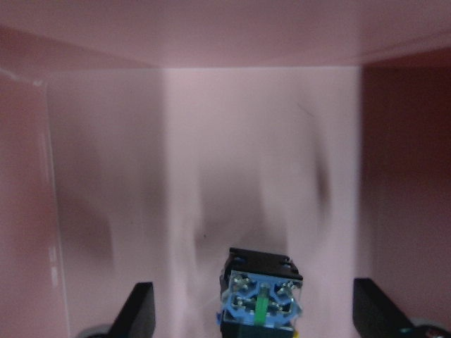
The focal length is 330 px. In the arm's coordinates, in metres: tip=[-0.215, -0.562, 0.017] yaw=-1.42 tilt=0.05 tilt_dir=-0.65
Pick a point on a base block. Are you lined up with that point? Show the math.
Base block: pixel (261, 296)
Spot straight below the gripper: (251, 286)
Error right in the image ≈ 0.003 m
Error up in the image ≈ 0.002 m
Image right, in the arm's axes = (cos(yaw), sin(yaw)) = (cos(-1.42), sin(-1.42)) = (0.150, -0.989)
Image up, in the arm's axes = (-sin(yaw), cos(yaw)) = (0.989, 0.150)
Move = error right × image right + error up × image up = 0.003 × (0.150, -0.989) + 0.002 × (0.989, 0.150) = (0.002, -0.003) m
Goal = tip + move = (-0.215, -0.562) + (0.002, -0.003) = (-0.213, -0.565) m
Length of the move = √(0.002² + (-0.003)²) = 0.004 m
Lined up (within 0.02 m)? 0.004 < 0.02, so yes
